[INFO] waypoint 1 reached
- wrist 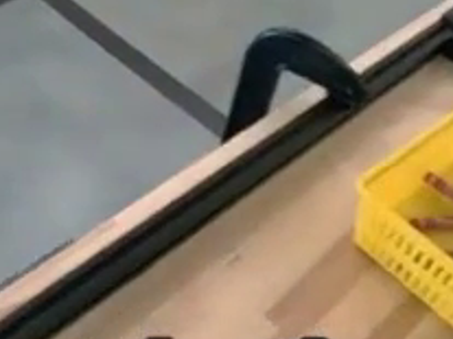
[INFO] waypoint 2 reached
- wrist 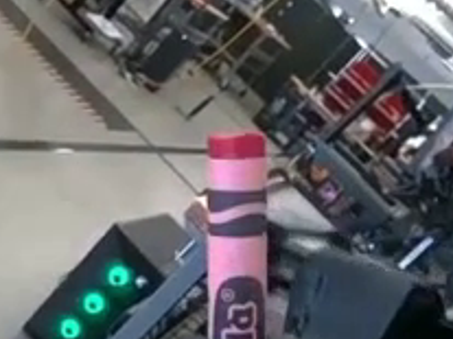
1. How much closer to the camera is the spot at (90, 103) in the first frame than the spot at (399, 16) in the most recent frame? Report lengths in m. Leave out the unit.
3.18
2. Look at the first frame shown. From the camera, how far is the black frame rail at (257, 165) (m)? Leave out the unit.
0.50
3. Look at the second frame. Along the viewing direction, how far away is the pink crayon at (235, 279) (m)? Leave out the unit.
0.10
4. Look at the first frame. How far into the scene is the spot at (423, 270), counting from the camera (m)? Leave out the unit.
0.43
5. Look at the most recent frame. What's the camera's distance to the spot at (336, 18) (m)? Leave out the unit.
5.09
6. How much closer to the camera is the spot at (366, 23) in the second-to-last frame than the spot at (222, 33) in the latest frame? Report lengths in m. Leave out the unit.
3.06
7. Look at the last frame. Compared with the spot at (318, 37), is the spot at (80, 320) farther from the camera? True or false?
False
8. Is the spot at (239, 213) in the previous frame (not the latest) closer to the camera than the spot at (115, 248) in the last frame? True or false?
True
